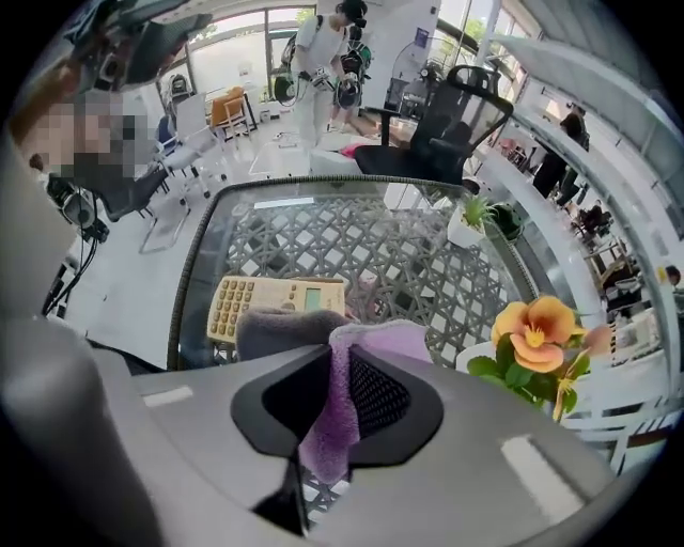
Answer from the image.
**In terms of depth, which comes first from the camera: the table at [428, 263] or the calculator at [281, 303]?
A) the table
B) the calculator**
B

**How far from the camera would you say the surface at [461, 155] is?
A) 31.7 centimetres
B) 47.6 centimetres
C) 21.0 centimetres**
B

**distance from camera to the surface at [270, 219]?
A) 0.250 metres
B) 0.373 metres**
A

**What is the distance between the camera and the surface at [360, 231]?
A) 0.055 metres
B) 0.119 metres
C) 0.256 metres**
C

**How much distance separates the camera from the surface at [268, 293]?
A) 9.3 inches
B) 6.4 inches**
B

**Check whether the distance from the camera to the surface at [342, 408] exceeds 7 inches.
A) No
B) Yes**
A

